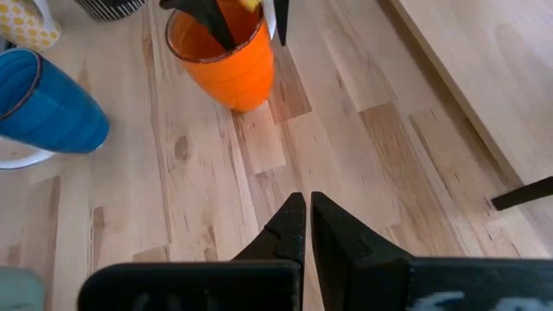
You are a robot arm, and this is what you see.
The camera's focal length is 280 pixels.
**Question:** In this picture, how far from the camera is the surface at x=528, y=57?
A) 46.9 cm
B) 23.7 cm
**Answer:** B) 23.7 cm

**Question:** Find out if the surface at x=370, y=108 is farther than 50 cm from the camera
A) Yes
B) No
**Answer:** B) No

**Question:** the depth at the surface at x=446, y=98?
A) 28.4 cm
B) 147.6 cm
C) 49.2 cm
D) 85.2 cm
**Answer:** A) 28.4 cm

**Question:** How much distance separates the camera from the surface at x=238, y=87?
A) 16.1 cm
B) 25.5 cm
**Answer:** B) 25.5 cm

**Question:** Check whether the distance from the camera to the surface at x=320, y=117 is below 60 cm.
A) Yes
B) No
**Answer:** A) Yes

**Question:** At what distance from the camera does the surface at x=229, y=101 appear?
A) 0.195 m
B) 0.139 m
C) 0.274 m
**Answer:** C) 0.274 m

